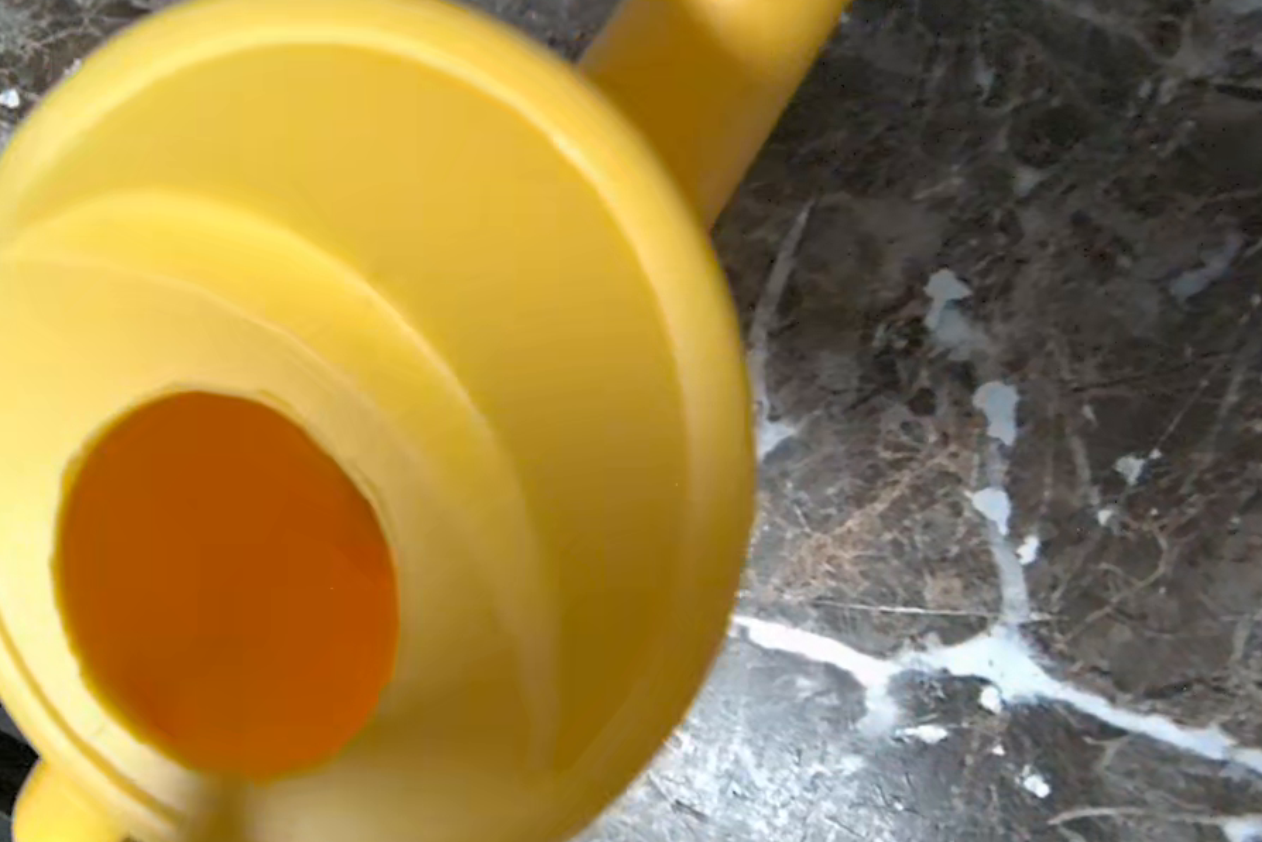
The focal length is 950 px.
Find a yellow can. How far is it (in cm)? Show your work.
Location: (331, 252)
Edges: (41, 104), (737, 323)
Size in the image = √((737 - 41)² + (323 - 104)²) = 730 px
Real size ≈ 7.5 cm
Depth = focal length · real size / size in the image = 950 · 7.5 / 730 = 9.8 cm
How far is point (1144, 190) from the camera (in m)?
0.189
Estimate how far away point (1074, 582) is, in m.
0.200
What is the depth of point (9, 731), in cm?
25.7
